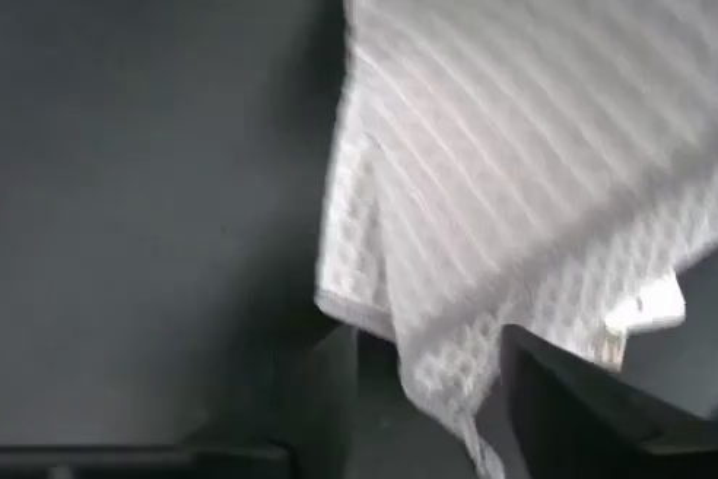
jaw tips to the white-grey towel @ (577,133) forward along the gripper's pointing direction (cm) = 5
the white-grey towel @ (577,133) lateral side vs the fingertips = right
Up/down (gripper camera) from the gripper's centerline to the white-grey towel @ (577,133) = up
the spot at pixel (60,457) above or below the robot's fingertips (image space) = below
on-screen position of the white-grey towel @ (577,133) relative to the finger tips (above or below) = above
